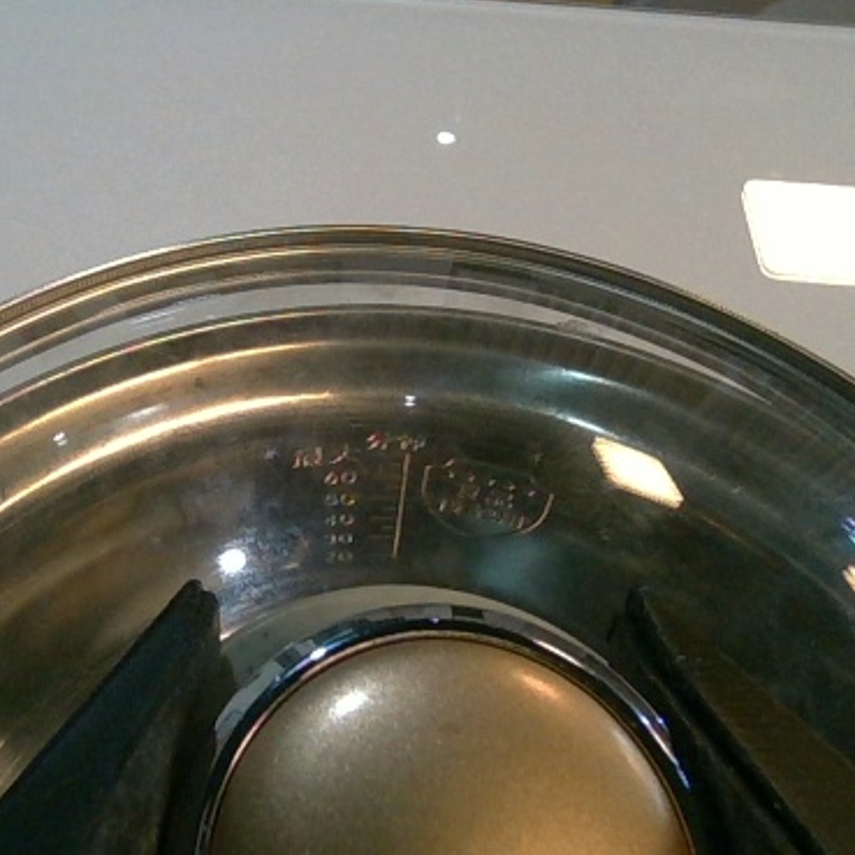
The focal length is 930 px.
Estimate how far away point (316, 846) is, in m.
0.075
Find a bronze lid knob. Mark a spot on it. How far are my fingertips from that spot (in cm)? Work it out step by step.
Where the fingertips would meet: at (405, 622), depth ≈ 10.2 cm
Bronze lid knob: at (455, 819), depth ≈ 7.6 cm
Ahead = object depth - fingertip depth = 7.6 - 10.2 = -2.6 cm
Right of the fingertips ≈ 0.2 cm
Down from the fingertips ≈ 1.1 cm
Total distance = √(ahead² + right² + down²) = √((-2.6)² + 0.2² + 1.1²) = 2.8 cm
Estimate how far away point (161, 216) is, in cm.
42.8
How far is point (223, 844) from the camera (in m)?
0.075
